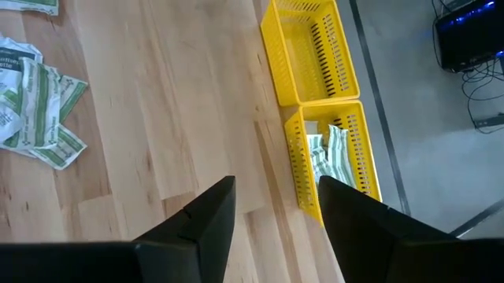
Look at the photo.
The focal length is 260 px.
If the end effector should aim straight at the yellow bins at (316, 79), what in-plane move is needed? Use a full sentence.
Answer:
You point straight at the yellow bins at (316, 79) after moving 85mm to the right and 6mm up.
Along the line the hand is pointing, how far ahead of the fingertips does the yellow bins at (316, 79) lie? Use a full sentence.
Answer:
Along the tool axis, the yellow bins at (316, 79) sits beyond the tool tip by 318mm.
